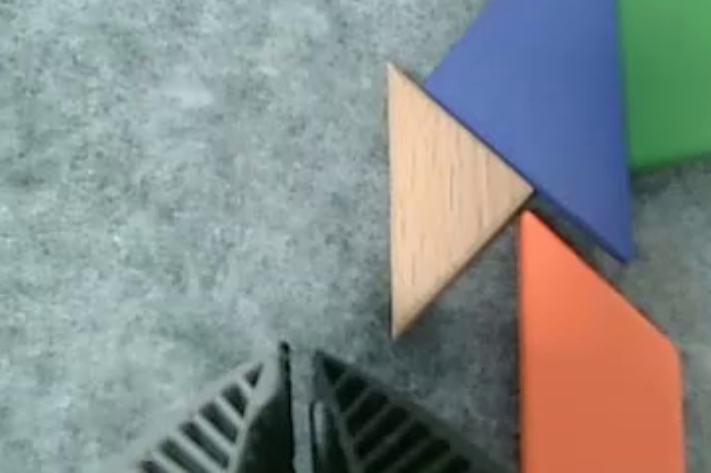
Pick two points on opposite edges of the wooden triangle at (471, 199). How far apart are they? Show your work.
Actual span ≈ 2.1 cm
Opposite edges: (389, 201), (528, 198)
Span in the image = √((528 - 389)² + (201 - 198)²) = 139 px
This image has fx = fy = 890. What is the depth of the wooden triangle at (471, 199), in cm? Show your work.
Depth = focal length · actual span / span in the image = 890 · 2.1 / 139 = 13.4 cm
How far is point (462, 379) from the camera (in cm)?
14.1
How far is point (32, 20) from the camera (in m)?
0.150
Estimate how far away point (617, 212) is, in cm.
13.4
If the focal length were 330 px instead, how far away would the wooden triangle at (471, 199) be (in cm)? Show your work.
Depth = focal length · actual span / span in the image = 330 · 2.1 / 139 = 5.0 cm
